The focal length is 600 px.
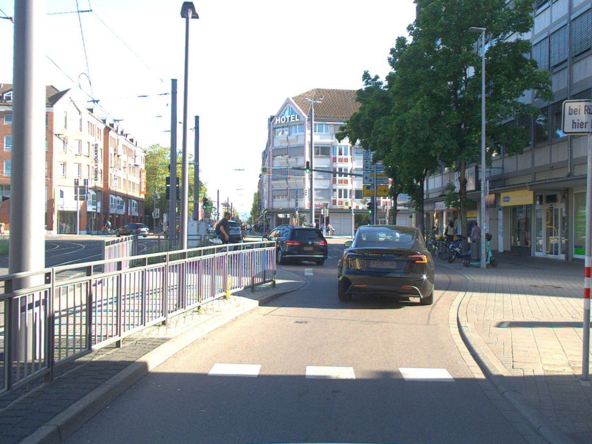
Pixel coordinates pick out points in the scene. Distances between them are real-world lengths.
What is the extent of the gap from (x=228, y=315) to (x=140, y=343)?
2454 millimetres

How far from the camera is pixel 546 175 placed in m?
28.4

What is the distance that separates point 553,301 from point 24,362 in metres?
10.6

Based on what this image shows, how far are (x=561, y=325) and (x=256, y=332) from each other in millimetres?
4742

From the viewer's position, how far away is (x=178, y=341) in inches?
283

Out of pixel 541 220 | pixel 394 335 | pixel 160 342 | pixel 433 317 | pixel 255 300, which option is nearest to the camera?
pixel 160 342

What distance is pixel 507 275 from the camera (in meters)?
19.1

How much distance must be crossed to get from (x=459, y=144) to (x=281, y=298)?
1662 centimetres

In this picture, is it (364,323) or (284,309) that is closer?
(364,323)

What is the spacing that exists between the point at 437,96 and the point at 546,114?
286 inches

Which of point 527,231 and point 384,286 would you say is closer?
point 384,286

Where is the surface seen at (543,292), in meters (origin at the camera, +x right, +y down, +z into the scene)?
(5.73, 1.55, 13.99)

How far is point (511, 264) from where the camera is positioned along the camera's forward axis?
24.8 metres

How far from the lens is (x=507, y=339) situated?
26.4 ft

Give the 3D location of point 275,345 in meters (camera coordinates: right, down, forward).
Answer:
(-0.26, 1.50, 7.69)

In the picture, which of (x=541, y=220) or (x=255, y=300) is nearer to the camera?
(x=255, y=300)

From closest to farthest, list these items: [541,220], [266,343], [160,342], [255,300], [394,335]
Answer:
1. [160,342]
2. [266,343]
3. [394,335]
4. [255,300]
5. [541,220]

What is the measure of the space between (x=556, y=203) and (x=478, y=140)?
6.35 meters

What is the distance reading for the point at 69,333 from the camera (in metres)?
5.55

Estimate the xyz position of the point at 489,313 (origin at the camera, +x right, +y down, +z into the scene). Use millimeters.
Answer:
(3421, 1531, 10661)

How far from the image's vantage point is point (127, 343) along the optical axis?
7010 mm

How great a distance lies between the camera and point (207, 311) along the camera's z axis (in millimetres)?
9410

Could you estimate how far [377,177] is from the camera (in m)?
45.7
